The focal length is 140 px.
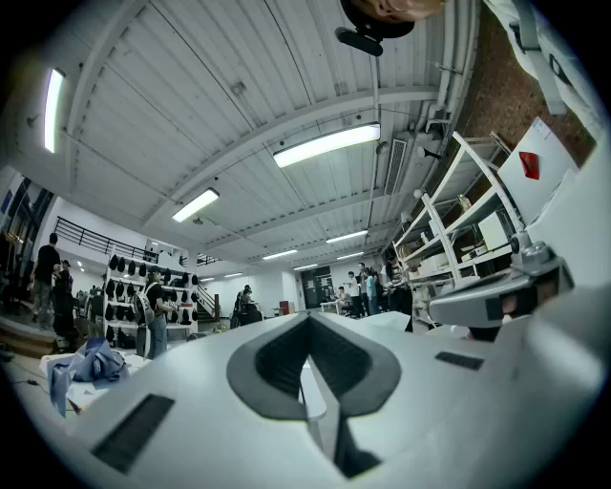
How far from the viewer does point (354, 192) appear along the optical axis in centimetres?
277.5

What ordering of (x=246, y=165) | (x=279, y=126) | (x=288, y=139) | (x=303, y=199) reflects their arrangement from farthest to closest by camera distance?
1. (x=303, y=199)
2. (x=246, y=165)
3. (x=288, y=139)
4. (x=279, y=126)

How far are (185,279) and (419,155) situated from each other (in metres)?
4.943

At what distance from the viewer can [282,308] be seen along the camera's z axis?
4.680 m

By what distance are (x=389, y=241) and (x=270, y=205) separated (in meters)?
4.067

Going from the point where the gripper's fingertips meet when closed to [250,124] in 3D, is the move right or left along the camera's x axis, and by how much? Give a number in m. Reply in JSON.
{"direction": "left", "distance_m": 0.650}

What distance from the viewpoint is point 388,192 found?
2.485 m

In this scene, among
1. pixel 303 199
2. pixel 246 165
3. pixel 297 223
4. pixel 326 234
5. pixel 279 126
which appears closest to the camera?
pixel 279 126

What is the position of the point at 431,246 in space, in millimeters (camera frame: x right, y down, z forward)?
(1952, 56, 1846)

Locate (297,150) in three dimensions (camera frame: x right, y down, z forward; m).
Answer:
(-0.098, -1.010, 1.405)

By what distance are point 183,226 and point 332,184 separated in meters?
3.561

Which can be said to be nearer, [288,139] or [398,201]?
[288,139]

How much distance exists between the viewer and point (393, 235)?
435.8cm

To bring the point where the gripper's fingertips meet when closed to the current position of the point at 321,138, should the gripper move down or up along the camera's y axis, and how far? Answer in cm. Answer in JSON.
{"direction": "up", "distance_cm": 113.8}

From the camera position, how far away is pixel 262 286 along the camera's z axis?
503.9cm

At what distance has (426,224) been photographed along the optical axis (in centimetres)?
211.3

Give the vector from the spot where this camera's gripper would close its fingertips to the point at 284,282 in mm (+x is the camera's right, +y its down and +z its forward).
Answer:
(-790, 1310, 4792)

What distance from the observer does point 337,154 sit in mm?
1894

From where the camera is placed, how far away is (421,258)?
8.876 ft

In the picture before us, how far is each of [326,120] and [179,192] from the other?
2.338 metres

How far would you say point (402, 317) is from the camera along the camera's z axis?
1.335 m

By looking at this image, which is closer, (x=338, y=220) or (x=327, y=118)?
(x=327, y=118)

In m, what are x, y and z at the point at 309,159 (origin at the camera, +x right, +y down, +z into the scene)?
(0.049, -1.235, 1.932)

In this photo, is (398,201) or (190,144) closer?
(190,144)

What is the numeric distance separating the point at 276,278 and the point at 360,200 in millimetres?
3820

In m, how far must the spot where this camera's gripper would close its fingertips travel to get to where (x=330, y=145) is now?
1.716

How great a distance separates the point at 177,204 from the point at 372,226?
199.93 inches
